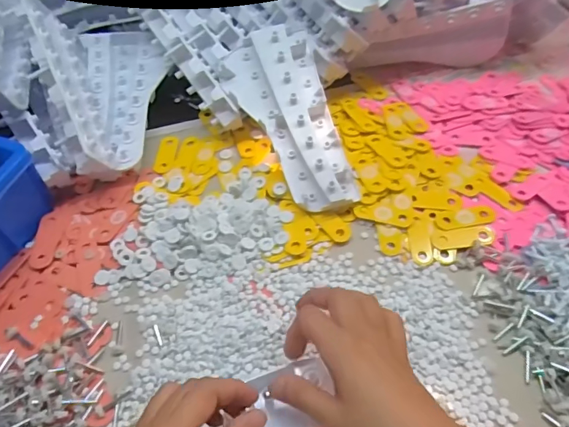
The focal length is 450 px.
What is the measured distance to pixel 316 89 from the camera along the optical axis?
0.525 metres

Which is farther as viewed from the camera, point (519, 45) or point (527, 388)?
point (519, 45)

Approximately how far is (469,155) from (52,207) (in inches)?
19.46

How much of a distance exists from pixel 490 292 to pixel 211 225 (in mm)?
290

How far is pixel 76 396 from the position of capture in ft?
1.260

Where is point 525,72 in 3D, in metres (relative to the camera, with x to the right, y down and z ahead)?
(0.345, -0.202, 0.637)

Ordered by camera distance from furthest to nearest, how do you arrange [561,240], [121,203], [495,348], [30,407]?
1. [121,203]
2. [561,240]
3. [495,348]
4. [30,407]

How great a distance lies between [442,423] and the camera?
0.287 metres

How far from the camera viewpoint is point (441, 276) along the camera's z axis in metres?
0.451

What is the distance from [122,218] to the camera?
0.498 metres

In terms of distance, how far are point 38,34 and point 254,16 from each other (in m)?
0.259

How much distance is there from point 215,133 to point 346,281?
26.5 cm

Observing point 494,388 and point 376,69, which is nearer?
point 494,388

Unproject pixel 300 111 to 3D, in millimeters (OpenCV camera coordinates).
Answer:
(18, -114, 500)

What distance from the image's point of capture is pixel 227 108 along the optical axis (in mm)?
540

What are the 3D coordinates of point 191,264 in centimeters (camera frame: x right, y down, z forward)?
(-9.7, 5.3, 46.3)

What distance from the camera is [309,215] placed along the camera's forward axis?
1.601 ft

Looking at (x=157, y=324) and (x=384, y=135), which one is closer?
(x=157, y=324)

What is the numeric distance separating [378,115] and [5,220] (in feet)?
1.440

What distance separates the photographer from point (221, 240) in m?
0.469

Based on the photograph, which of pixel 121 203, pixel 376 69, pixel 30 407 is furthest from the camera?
pixel 376 69

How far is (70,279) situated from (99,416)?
0.145 meters

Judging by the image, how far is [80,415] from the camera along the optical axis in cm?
38.1
